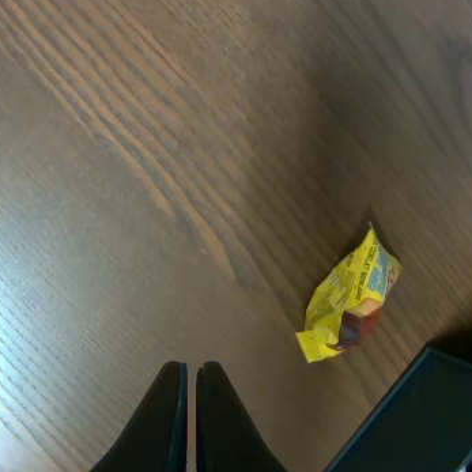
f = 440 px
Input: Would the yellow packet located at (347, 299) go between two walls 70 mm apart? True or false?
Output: true
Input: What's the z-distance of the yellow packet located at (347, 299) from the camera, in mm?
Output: 302 mm
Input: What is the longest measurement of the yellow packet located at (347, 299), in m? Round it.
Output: 0.09 m
